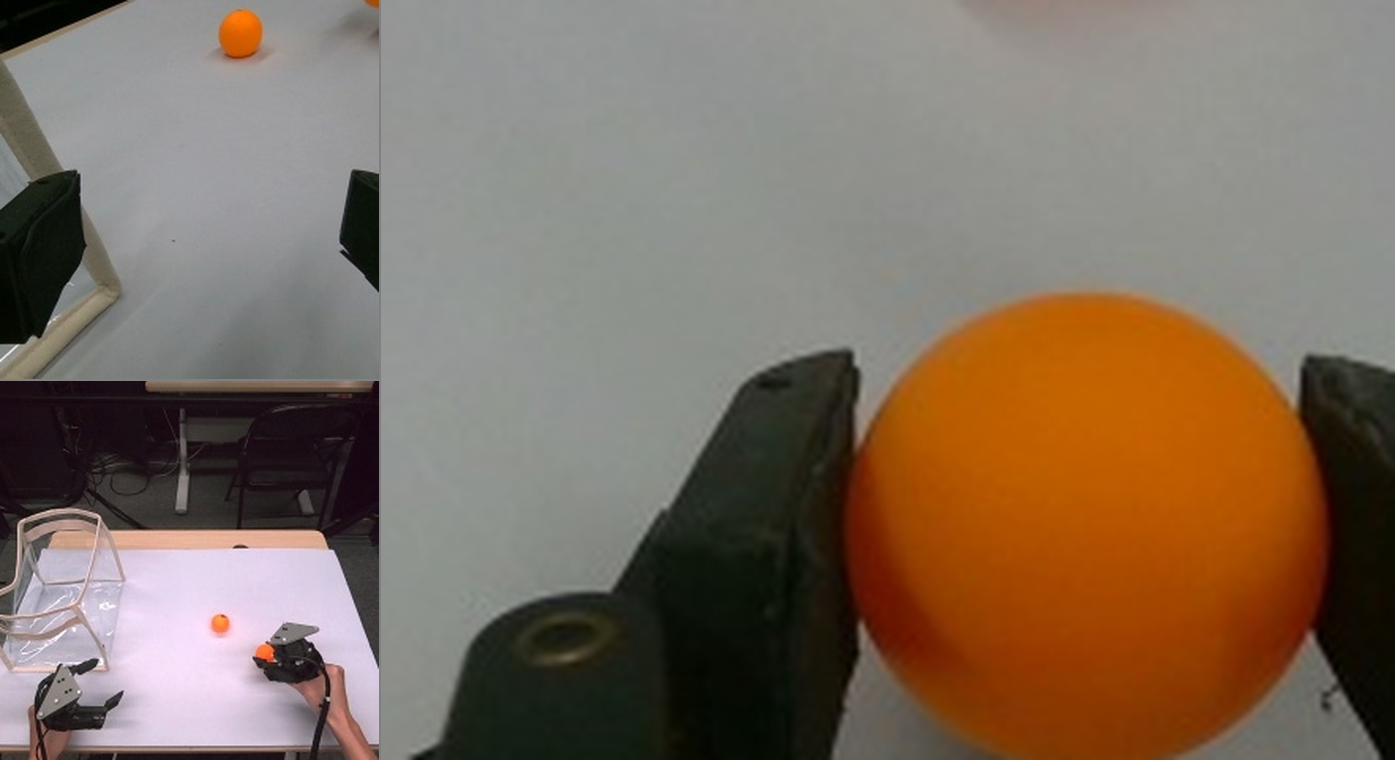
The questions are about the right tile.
(1) Give me the difference in range between the spot at pixel (x=1224, y=102) and the spot at pixel (x=583, y=452), the first being farther.
Solution: around 27 mm
(2) checking depth order, the spot at pixel (x=467, y=353) or the orange ball at (x=1082, y=531) nearer the camera?
Solution: the orange ball at (x=1082, y=531)
(3) Is the spot at pixel (x=1025, y=517) nearer to the camera than the spot at pixel (x=421, y=258), or the other way round?
Solution: the spot at pixel (x=1025, y=517)
(4) What's the camera depth reading for the spot at pixel (x=699, y=725)?
Solution: around 74 mm
(5) What's the z-distance of the spot at pixel (x=825, y=75) from the camera?
Solution: around 169 mm
(6) Between the spot at pixel (x=1224, y=102) and the spot at pixel (x=825, y=75), what's the distance?
Solution: around 61 mm
